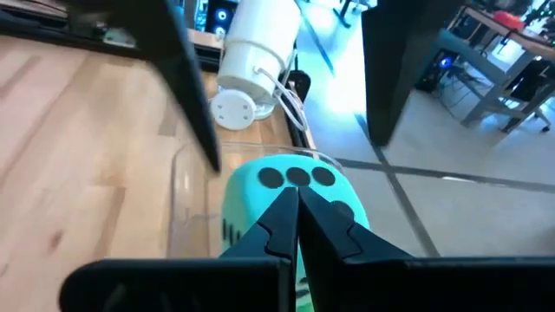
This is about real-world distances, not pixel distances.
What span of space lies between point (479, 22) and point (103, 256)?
395.7cm

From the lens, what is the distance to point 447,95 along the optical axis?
121.14 inches

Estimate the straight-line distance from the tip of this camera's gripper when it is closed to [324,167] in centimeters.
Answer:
9.1

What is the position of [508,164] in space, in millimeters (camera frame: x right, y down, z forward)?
(2078, 94, 2495)

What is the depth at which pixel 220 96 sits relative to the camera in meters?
0.417

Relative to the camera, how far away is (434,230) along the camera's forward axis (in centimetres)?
163.4

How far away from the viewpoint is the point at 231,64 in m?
0.416

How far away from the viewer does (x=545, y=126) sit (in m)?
3.312

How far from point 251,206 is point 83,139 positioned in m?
0.313

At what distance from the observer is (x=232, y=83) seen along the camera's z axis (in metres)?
0.418

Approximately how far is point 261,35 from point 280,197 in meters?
0.371

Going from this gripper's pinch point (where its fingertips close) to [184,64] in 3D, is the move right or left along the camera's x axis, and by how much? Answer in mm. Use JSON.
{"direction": "left", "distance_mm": 44}

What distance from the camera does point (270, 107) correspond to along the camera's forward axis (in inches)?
19.11

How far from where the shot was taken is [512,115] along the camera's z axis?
283.5 cm

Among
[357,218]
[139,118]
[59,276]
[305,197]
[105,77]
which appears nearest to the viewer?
[305,197]

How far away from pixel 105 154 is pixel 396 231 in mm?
1545

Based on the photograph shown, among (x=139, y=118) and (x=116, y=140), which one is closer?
(x=116, y=140)

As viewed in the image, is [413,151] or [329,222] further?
[413,151]

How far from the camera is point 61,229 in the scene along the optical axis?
0.276 m

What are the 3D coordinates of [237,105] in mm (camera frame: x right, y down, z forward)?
(-58, -72, 423)

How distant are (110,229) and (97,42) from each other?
14.53 inches

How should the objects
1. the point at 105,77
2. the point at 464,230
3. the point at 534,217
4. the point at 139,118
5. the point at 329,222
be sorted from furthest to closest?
the point at 534,217, the point at 464,230, the point at 105,77, the point at 139,118, the point at 329,222

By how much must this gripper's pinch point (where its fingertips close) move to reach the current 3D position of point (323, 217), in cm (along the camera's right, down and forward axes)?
(0.3, -0.1, -3.0)

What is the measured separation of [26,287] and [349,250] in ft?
0.980

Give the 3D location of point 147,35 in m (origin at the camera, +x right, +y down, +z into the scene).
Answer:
(-0.043, -0.040, 0.094)

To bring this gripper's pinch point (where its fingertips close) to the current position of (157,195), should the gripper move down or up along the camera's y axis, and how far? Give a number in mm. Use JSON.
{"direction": "down", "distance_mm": 31}

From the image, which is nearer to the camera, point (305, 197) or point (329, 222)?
point (329, 222)
